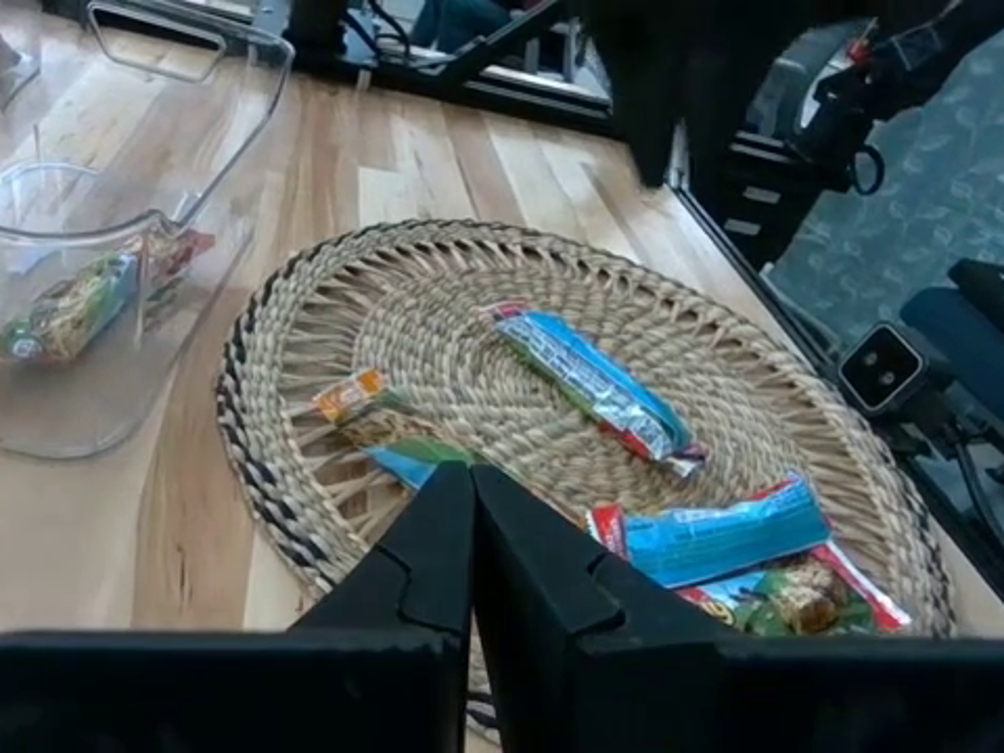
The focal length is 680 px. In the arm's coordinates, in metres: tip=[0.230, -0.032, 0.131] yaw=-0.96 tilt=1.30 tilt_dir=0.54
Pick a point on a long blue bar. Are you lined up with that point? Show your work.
Long blue bar: at (592, 377)
Spot straight below the gripper: below the image
Gap right in the image ≈ 0.106 m
Gap up in the image ≈ 0.207 m
Image right, in the arm's axes = (cos(yaw), sin(yaw)) = (cos(-0.96), sin(-0.96)) = (0.574, -0.819)
Image up, in the arm's axes = (-sin(yaw), cos(yaw)) = (0.819, 0.574)
Move = gap right · image right + gap up · image up = 0.106 · (0.574, -0.819) + 0.207 · (0.819, 0.574) = (0.230, 0.032) m
New position = tip + move = (0.230, -0.032) + (0.230, 0.032) = (0.460, 0.000) m
Distance to move = √(0.230² + 0.032²) = 0.232 m
Lined up (within 0.02 m)? 0.232 ≥ 0.02, so no
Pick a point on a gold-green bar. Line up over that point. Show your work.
Gold-green bar: at (76, 310)
Spot straight below the gripper: below the image
Gap right in the image ≈ -0.138 m
Gap up in the image ≈ 0.175 m
Image right, in the arm's axes = (cos(yaw), sin(yaw)) = (cos(-0.96), sin(-0.96)) = (0.574, -0.819)
Image up, in the arm's axes = (-sin(yaw), cos(yaw)) = (0.819, 0.574)
Move = gap right · image right + gap up · image up = -0.138 · (0.574, -0.819) + 0.175 · (0.819, 0.574) = (0.064, 0.213) m
New position = tip + move = (0.230, -0.032) + (0.064, 0.213) = (0.294, 0.181) m
Distance to move = √(0.064² + 0.213²) = 0.222 m
Already lined up (within 0.02 m)? 0.222 ≥ 0.02, so no
